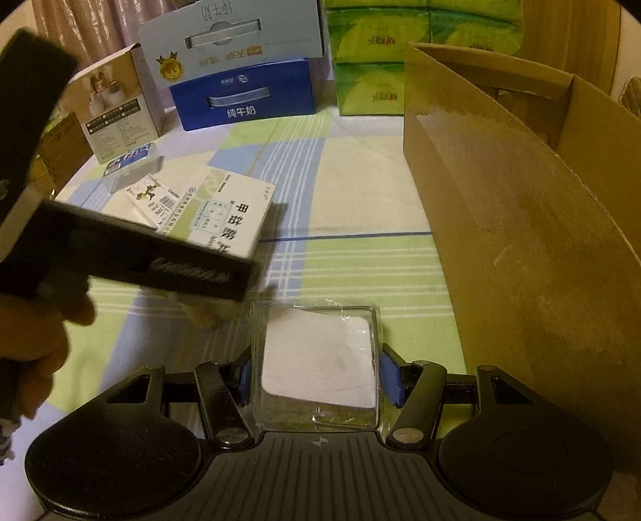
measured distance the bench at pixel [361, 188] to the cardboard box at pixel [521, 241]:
8 inches
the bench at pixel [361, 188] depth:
11 inches
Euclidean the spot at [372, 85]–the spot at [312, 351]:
15 inches
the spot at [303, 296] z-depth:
8 inches
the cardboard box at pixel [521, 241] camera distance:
4 inches
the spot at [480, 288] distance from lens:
5 inches
